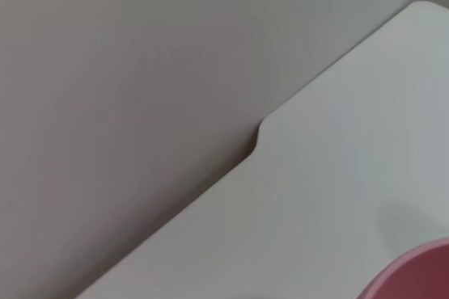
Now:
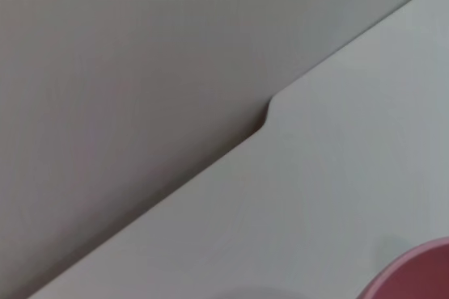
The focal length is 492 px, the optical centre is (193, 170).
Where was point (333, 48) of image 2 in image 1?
[321, 68]
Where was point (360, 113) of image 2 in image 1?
[350, 133]
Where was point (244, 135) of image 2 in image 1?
[236, 159]
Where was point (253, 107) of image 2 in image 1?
[243, 134]
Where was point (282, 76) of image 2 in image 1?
[271, 100]
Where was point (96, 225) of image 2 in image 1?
[91, 261]
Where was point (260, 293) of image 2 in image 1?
out of view
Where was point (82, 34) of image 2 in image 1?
[66, 83]
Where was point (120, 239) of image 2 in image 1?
[115, 275]
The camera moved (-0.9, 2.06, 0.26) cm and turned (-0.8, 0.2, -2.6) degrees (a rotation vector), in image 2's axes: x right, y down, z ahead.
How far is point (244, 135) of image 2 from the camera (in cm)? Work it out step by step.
Match in image 1: (236, 159)
Lens distortion: small
With the camera's turn undone = (236, 159) rotated by (0.8, -0.2, 2.6) degrees = (235, 154)
Shift in y = 154 - 135 = 19 px
Pixels from centre = 154 - 170 = -16 px
Depth = (focal length * move down - pixels from centre * move ahead) / shift = (492 * 2.06 - (-16) * 0.26) / 19 = (1013.52 - (-4.16)) / 19 = 1017.68 / 19 = 53.6 cm
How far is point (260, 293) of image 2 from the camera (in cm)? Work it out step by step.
Match in image 1: out of view, so can't triangulate
Depth: about 38.1 cm
